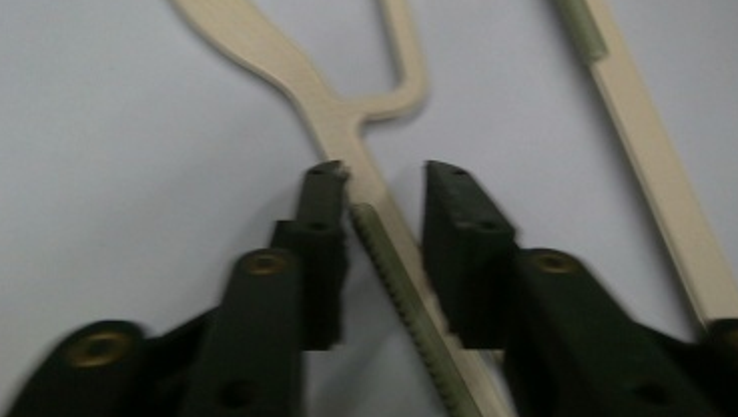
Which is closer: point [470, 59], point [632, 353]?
point [632, 353]
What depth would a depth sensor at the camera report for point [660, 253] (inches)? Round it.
5
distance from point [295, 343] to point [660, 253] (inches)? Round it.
4
